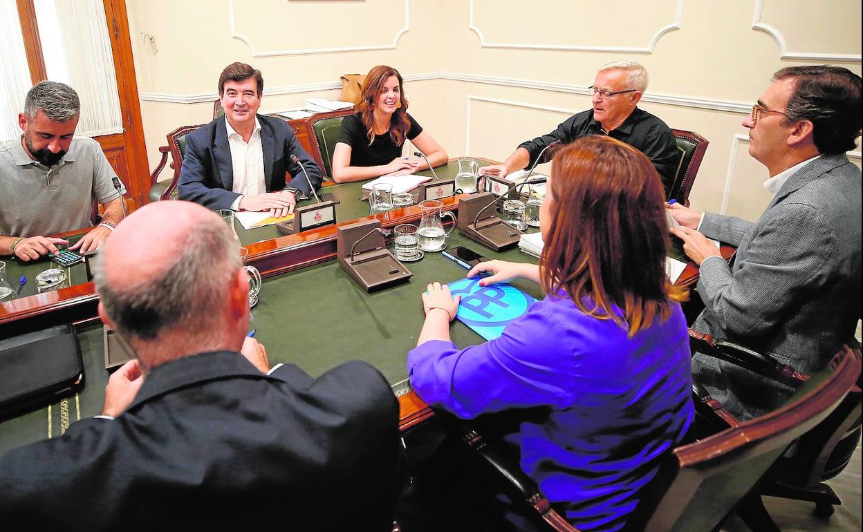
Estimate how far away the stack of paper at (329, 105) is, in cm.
423.8
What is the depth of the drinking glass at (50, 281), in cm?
158.1
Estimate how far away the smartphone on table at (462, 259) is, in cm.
175.9
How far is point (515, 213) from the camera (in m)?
2.09
